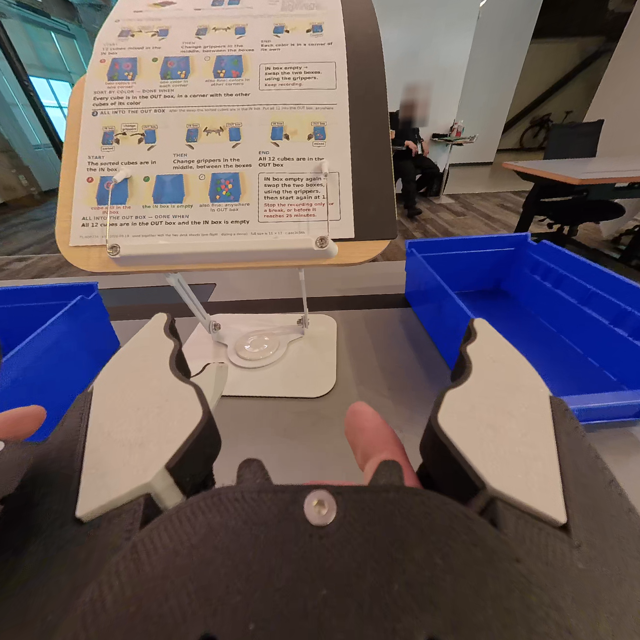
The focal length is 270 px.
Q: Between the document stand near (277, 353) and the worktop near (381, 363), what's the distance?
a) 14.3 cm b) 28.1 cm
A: a
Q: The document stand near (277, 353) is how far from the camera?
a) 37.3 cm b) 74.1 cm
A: a
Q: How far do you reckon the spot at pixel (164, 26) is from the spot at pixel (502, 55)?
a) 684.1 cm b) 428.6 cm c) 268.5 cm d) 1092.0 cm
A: a
